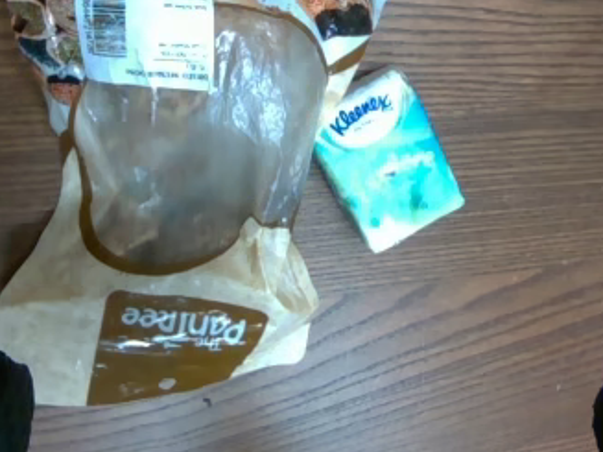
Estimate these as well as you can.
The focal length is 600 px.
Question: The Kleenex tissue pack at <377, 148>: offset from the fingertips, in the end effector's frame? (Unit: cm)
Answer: Move 3.1 cm to the right, 3.7 cm down and 18.0 cm forward.

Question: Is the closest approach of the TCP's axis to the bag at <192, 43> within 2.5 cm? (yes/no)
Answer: No

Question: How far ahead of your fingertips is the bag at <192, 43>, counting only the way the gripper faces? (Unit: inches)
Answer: 5.9 in ahead.

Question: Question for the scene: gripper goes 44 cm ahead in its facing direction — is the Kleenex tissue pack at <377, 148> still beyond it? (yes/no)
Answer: No

